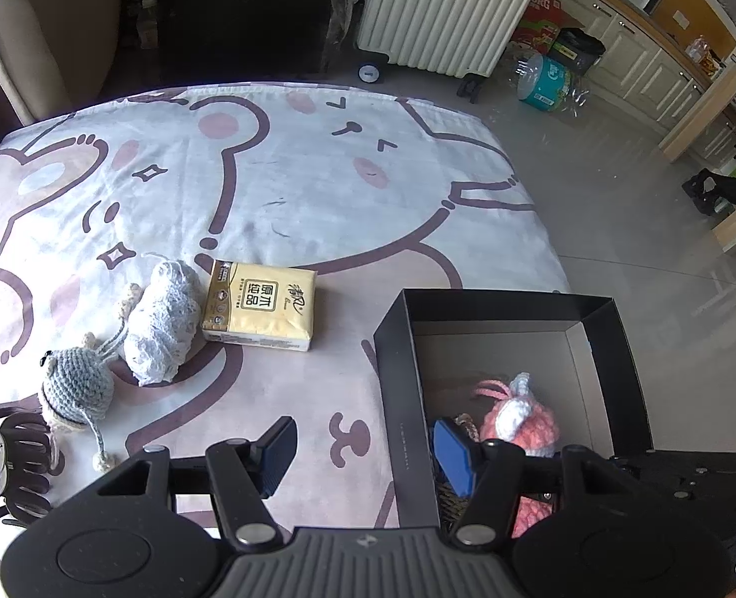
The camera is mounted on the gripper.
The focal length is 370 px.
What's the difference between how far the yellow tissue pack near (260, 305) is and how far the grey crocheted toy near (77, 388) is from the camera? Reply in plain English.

The distance from the camera to the yellow tissue pack near (260, 305) exceeds that to the grey crocheted toy near (77, 388) by 72 mm.

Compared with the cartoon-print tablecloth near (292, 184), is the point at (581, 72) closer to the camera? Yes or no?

No

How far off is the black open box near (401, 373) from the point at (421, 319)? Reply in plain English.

The straight-line distance between the point at (421, 319) and the black open box near (401, 373) is 54 mm.

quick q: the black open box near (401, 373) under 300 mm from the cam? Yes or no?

Yes

